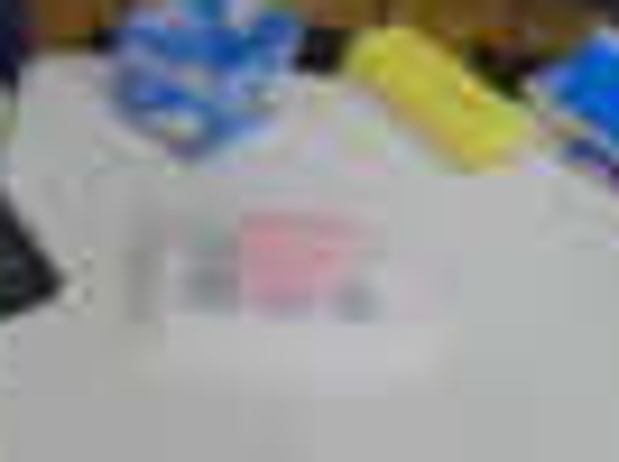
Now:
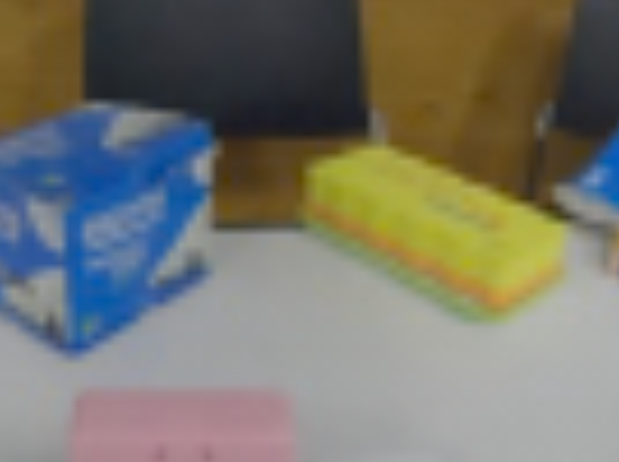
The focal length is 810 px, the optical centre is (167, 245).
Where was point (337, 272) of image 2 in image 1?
[364, 120]
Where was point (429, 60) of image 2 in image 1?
out of view
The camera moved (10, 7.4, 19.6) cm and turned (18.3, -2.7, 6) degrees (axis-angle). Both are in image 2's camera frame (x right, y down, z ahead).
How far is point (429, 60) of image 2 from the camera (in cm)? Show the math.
In image 1: out of view, so can't triangulate
Depth by eye ≈ 149.6 cm
